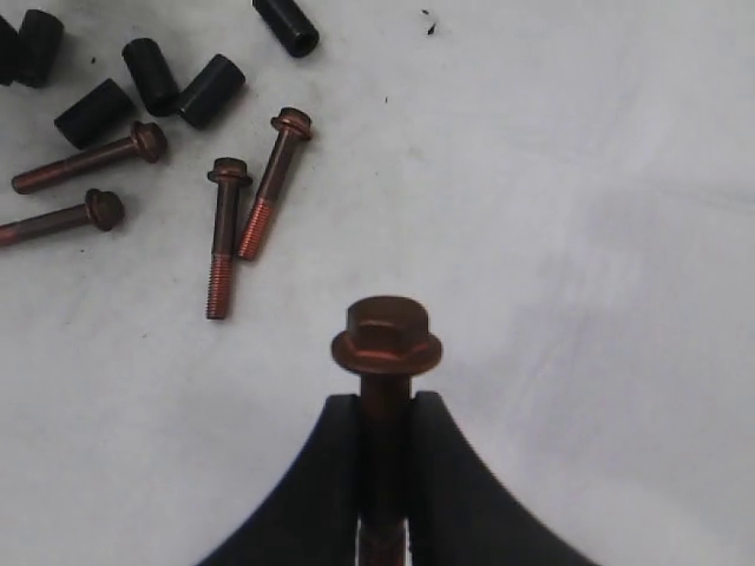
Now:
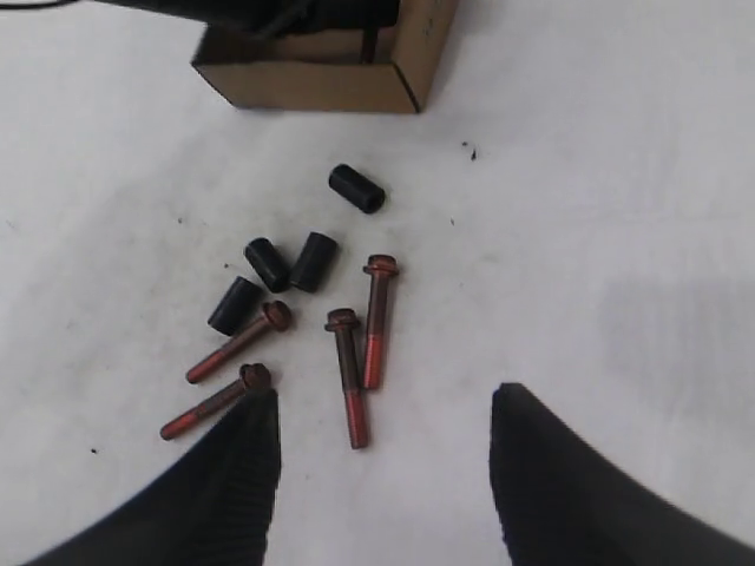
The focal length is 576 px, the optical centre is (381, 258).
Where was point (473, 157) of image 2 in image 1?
[430, 32]
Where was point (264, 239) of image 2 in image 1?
[153, 43]
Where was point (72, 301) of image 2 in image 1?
out of view
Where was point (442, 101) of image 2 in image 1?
out of view
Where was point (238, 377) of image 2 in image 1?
[82, 202]
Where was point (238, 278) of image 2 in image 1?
[108, 81]
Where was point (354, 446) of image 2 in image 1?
[209, 315]
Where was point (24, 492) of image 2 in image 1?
out of view
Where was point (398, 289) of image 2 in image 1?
[305, 157]
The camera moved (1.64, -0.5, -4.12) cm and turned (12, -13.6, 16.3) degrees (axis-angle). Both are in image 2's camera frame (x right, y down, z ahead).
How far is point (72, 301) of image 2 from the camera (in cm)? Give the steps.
In image 1: out of view, so can't triangulate
Depth ≈ 40.9 cm
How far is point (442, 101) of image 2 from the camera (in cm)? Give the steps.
In image 1: out of view, so can't triangulate
Depth ≈ 35.9 cm
